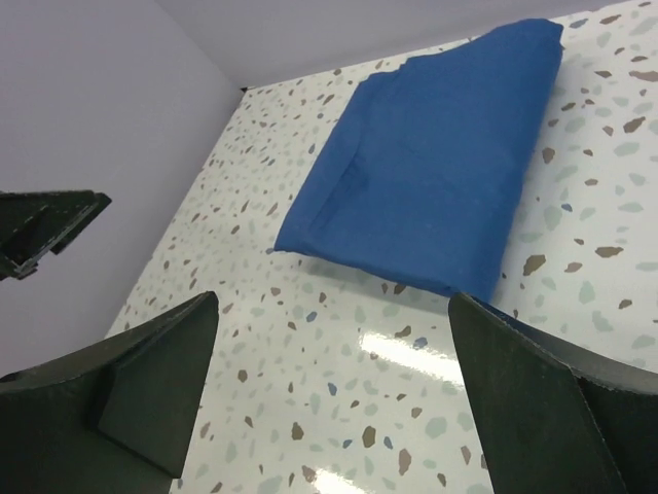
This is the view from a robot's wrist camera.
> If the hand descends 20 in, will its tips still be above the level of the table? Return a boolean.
false
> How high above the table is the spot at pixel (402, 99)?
It's 2.9 in up.
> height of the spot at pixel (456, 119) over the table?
It's 2.6 in up.
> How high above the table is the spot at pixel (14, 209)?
It's 11.5 in up.
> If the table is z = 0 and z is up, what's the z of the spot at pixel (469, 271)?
It's 2.2 in up.
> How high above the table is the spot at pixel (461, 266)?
It's 2.4 in up.
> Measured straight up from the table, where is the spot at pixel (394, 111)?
It's 2.9 in up.
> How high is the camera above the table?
It's 14.0 in up.
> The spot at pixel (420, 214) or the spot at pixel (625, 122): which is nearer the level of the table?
The spot at pixel (625, 122) is lower.
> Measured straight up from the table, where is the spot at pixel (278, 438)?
It's 0.0 in up.
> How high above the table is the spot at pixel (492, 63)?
Its height is 2.7 in.
